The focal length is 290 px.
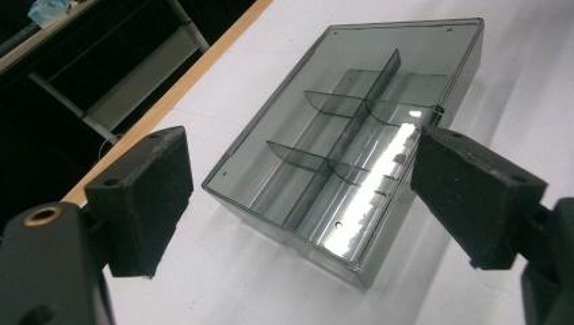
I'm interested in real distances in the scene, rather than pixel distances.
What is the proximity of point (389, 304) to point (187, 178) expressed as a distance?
5.03 inches

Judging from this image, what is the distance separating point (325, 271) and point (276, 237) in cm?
4.3

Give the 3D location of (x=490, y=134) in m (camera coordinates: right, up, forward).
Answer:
(0.134, 0.019, 0.193)

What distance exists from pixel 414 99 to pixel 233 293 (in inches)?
7.92

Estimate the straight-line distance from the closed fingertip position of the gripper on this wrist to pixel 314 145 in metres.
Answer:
0.145

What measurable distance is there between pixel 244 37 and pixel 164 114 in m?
0.169

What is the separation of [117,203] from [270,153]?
0.586 ft

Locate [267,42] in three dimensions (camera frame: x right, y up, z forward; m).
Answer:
(-0.028, 0.167, 0.406)

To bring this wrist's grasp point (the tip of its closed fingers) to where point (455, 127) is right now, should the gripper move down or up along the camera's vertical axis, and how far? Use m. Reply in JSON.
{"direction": "up", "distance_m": 0.020}

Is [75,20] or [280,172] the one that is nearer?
[280,172]

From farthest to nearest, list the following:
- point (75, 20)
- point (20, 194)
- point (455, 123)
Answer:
1. point (20, 194)
2. point (75, 20)
3. point (455, 123)

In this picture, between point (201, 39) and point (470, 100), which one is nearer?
point (470, 100)

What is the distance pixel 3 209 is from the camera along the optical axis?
1446 millimetres

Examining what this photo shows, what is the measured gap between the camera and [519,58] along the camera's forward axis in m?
0.220

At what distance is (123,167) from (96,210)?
0.013 m

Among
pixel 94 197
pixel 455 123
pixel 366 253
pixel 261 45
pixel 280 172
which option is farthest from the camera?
pixel 261 45

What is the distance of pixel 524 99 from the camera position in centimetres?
19.8

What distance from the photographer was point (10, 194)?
140.9 cm

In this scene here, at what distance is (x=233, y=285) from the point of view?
0.204 meters

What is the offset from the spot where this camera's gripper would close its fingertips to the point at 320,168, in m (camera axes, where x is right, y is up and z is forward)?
(0.018, -0.008, 0.095)

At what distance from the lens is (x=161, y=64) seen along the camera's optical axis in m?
1.658

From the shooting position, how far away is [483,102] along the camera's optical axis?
210mm

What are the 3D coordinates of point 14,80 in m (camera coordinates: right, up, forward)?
(-0.753, 0.228, 0.805)

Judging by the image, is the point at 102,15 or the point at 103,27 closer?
the point at 102,15

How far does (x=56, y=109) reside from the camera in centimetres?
132.6

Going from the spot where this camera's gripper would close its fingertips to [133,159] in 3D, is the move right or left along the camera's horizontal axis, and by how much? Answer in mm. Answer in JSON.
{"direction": "left", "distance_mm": 47}

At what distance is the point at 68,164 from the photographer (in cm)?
141.1
